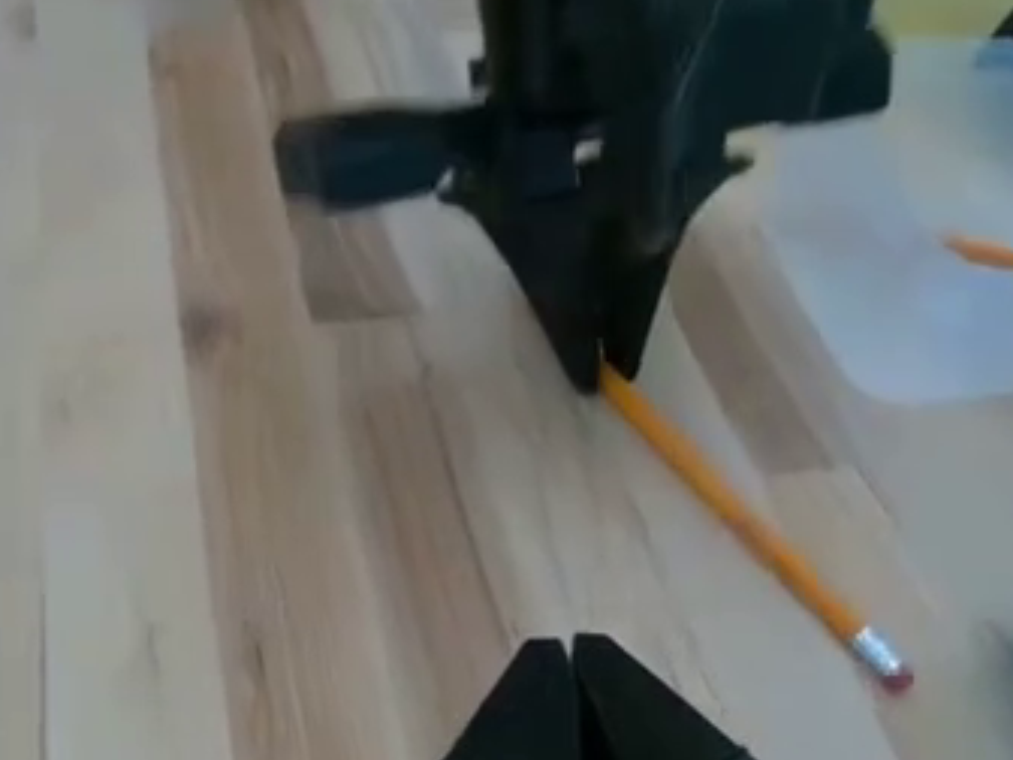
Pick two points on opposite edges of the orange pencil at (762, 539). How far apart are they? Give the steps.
Real size ≈ 13.5 cm
Edge pixels: (601, 378), (908, 685)
Size in pixels = sqrt((908 - 601)^2 + (685 - 378)^2) = 434 px
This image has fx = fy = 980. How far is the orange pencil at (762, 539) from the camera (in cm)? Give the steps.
Distance = focal length * real size / size in pixels = 980 * 13.5 / 434 = 30.5 cm
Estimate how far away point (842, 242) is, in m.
0.343
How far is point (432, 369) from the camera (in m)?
0.328
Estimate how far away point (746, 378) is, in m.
0.346
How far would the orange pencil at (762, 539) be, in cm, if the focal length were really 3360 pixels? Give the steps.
Distance = focal length * real size / size in pixels = 3360 * 13.5 / 434 = 104.5 cm
